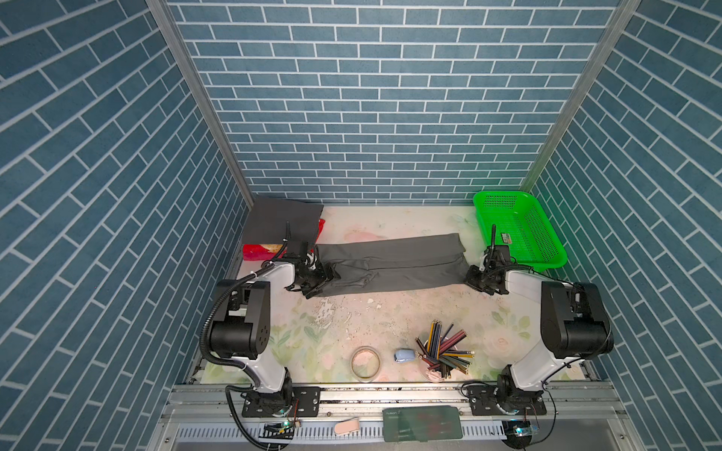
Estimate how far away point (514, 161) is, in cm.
110.1
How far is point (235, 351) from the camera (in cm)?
47.8
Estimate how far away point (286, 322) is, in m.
0.90
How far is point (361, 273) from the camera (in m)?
0.99
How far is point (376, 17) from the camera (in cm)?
73.5
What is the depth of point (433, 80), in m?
0.86
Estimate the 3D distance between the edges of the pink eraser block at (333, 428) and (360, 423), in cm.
7.0
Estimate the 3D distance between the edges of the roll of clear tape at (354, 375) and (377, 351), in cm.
9.3
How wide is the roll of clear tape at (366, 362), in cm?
9.9
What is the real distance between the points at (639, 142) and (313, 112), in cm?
92.4
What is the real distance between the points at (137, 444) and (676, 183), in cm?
137.6
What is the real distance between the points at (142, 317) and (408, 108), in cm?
94.9
